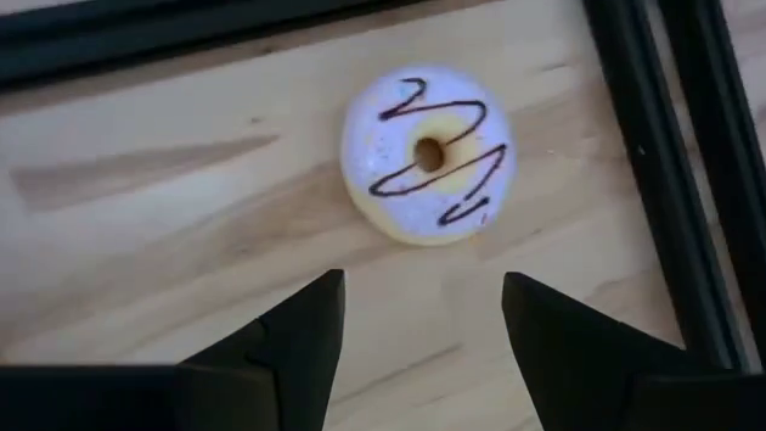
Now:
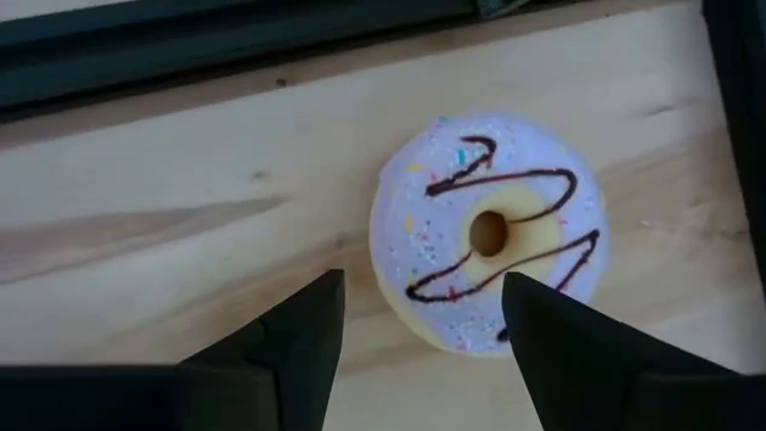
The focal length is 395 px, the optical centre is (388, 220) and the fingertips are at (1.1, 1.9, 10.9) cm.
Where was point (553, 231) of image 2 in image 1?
[472, 146]
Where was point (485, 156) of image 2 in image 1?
[419, 92]
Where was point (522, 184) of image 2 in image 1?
[447, 112]
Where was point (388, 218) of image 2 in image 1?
[353, 139]
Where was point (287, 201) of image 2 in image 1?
[278, 139]
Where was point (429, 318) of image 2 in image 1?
[388, 210]
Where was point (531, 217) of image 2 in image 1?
[457, 137]
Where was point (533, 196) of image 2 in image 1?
[456, 121]
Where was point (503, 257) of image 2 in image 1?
[441, 170]
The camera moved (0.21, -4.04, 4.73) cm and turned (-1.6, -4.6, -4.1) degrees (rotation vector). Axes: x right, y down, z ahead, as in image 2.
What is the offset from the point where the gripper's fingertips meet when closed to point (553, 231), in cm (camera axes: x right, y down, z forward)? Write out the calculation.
Same point in image 1: (472, 146)
Lens distortion: small
With the camera's turn undone = (472, 146) rotated by (1.6, 4.6, 4.1) degrees = (512, 140)
Disparity in y = 140 - 231 = -91 px
Pixels from centre = 140 - 220 = -80 px
Depth = (focal length * move down - pixels from centre * move ahead) / disparity = (395 * (-4.04) - (-80) * 4.73) / (-91) = (-1595.8 - (-378.4)) / (-91) = -1217.4 / (-91) = 13.4 cm
Right of the camera = (x - centre x) * depth / focal length = (553 - 388) * 13.4 / 395 = 5.6 cm
Down from the camera = (y - centre y) * depth / focal length = (231 - 220) * 13.4 / 395 = 0.4 cm
Offset = (right, down, depth) - fingertips = (5.6, 0.4, 13.4) - (1.1, 1.9, 10.9) = (4.5, -1.5, 2.5) cm
Between the fingers? no
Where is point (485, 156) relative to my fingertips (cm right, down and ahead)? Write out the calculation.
Same point in image 1: (419, 92)
Lens distortion: small
With the camera's turn undone = (419, 92) rotated by (1.6, 4.6, 4.1) degrees = (461, 82)
Disparity in y = 82 - 156 = -74 px
Pixels from centre = 82 - 220 = -138 px
Depth = (focal length * move down - pixels from centre * move ahead) / disparity = (395 * (-4.04) - (-138) * 4.73) / (-74) = (-1595.8 - (-652.74)) / (-74) = -943.06 / (-74) = 12.7 cm
Right of the camera = (x - centre x) * depth / focal length = (485 - 388) * 12.7 / 395 = 3.1 cm
Down from the camera = (y - centre y) * depth / focal length = (156 - 220) * 12.7 / 395 = -2.1 cm
Offset = (right, down, depth) - fingertips = (3.1, -2.1, 12.7) - (1.1, 1.9, 10.9) = (2.0, -4.0, 1.8) cm
Between the fingers? no
